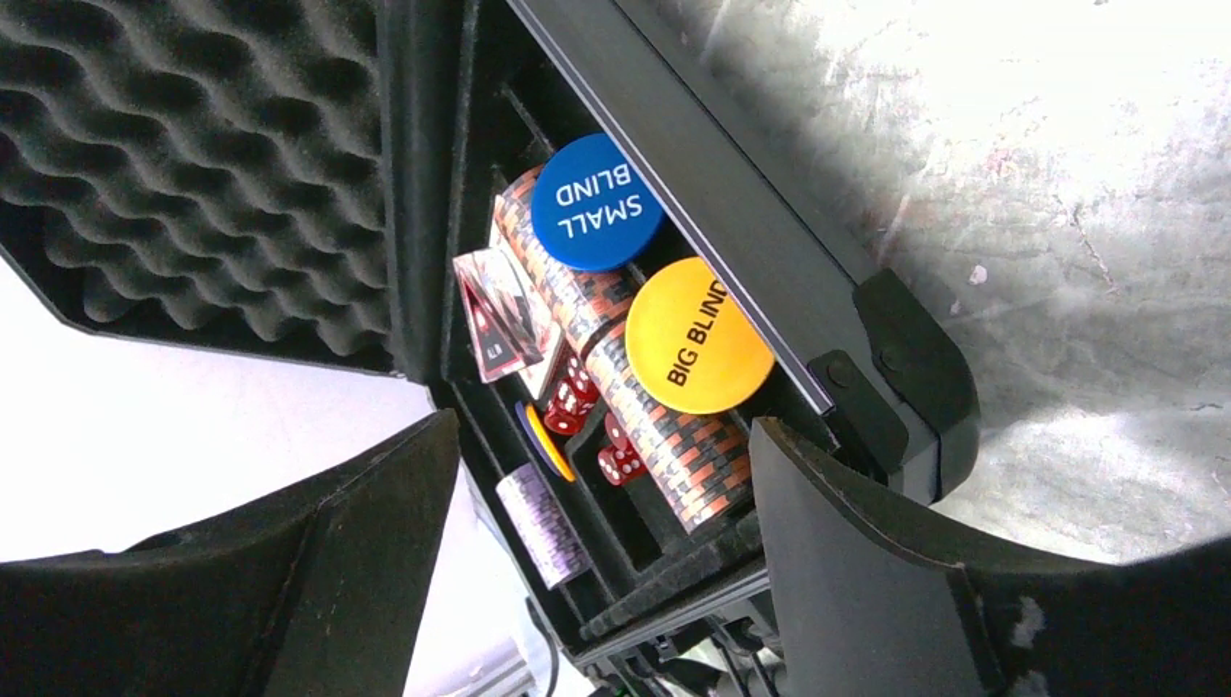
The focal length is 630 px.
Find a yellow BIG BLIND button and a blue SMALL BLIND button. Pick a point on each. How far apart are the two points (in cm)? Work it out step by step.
Yellow BIG BLIND button: pixel (698, 352), depth ~ 19.1 cm
Blue SMALL BLIND button: pixel (595, 211), depth ~ 21.1 cm
Offset in the image plane ~ 5.7 cm
Depth offset = 21.1 - 19.1 = 2.0 cm
Total distance = sqrt(offset in the image plane**2 + depth offset**2) = sqrt(5.7**2 + 2.0**2) = 6.0 cm
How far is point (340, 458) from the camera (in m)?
0.560
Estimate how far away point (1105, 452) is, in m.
0.133
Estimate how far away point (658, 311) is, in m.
0.198
